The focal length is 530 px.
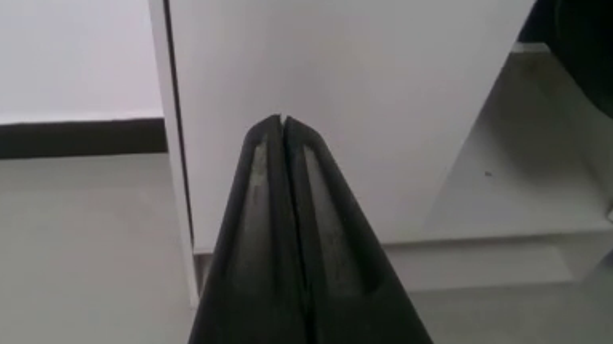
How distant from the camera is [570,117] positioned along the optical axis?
638mm

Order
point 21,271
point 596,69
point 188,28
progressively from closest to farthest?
point 188,28
point 596,69
point 21,271

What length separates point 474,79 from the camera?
14.37 inches

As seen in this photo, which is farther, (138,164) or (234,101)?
(138,164)

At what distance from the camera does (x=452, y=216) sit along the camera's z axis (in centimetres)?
55.6

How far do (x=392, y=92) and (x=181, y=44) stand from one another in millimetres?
146

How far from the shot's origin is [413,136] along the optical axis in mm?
402

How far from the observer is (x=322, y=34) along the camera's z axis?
0.312 m

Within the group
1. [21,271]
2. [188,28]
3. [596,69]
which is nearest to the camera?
[188,28]

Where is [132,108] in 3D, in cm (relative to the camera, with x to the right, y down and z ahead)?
(-21.8, -7.9, 62.2)

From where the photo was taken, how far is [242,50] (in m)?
0.309

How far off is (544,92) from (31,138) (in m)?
0.636

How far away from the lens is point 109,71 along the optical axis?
22.78 inches

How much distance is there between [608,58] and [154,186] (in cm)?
49.9

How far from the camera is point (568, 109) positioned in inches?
25.26

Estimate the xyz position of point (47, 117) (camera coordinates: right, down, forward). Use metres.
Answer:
(-0.323, -0.067, 0.607)

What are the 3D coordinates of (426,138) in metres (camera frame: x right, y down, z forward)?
(0.088, -0.026, 0.405)

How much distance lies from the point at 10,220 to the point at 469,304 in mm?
566

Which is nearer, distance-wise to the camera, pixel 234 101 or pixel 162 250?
pixel 234 101

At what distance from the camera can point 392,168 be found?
429 mm

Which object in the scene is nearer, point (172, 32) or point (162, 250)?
point (172, 32)

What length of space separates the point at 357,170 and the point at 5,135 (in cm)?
45.8

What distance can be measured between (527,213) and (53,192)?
553 millimetres
